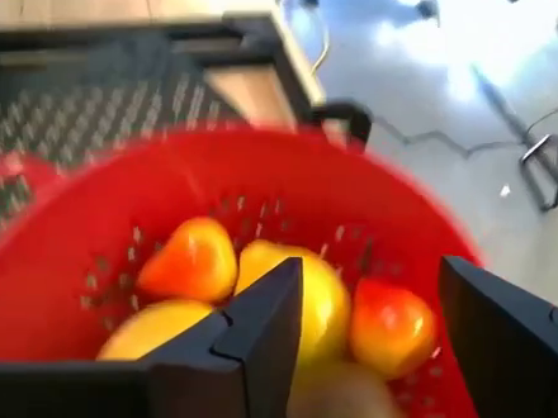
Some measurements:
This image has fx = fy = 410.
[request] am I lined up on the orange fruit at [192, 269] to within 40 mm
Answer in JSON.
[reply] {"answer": false}
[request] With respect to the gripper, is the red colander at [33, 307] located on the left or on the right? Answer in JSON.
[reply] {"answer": "left"}
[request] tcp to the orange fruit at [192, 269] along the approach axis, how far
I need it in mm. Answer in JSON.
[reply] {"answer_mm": 29}
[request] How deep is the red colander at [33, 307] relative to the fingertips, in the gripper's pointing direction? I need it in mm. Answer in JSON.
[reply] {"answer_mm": 7}
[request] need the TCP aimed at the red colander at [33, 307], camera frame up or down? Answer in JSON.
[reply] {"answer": "down"}
